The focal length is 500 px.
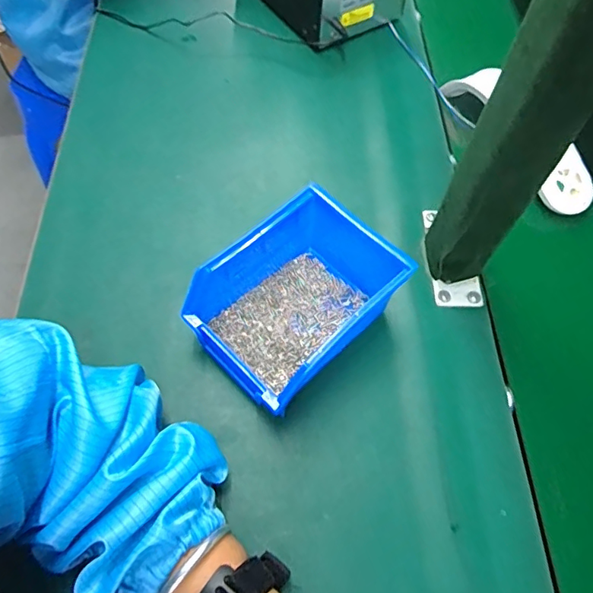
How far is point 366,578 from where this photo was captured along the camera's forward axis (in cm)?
32.9

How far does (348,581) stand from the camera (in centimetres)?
32.8

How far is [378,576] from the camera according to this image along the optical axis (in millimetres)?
330

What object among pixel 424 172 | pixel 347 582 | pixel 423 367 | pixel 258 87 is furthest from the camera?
pixel 258 87

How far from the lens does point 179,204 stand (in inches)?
18.59

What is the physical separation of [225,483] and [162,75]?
17.10 inches

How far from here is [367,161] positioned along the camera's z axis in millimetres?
493

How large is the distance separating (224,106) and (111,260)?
0.701 feet

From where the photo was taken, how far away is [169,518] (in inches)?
10.99

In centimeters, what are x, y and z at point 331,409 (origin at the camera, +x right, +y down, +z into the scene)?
(2.7, 8.5, 37.8)

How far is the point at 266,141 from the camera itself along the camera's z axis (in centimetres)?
51.2

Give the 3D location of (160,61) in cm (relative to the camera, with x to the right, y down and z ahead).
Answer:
(-15.2, -26.1, 55.9)

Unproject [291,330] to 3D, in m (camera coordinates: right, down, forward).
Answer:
(-0.004, 0.027, 0.401)

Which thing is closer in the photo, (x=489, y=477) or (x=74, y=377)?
(x=74, y=377)

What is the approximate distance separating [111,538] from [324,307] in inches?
8.83

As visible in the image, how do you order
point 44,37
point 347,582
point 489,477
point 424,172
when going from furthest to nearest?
point 44,37 > point 424,172 > point 489,477 > point 347,582

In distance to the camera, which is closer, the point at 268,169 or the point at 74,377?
the point at 74,377

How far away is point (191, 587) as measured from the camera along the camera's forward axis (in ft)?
0.911

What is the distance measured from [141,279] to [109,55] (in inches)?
11.49

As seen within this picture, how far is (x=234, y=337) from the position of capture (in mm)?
384

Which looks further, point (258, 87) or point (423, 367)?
point (258, 87)

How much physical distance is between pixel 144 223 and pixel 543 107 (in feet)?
1.092

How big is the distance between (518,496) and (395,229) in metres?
0.238
